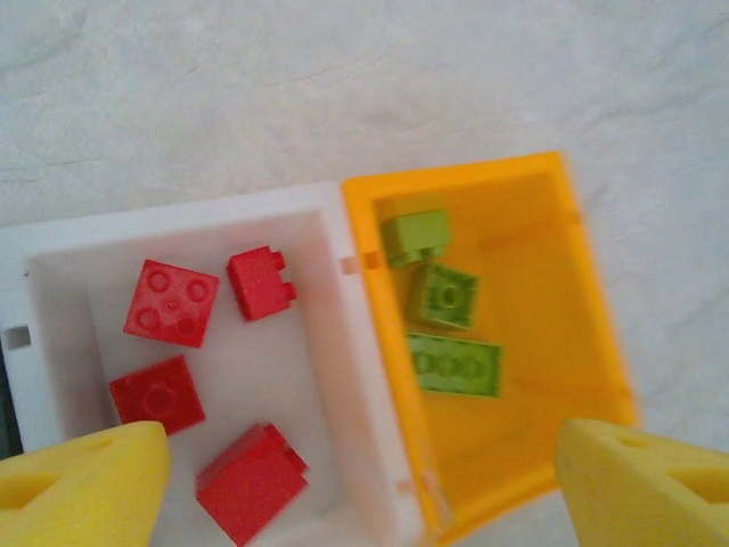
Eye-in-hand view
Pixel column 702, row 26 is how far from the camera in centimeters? approximately 40.2 cm
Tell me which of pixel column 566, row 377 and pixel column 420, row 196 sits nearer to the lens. pixel column 420, row 196
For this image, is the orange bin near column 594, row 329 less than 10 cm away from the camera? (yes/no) no
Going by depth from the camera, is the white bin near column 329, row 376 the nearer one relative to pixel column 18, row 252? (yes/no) no
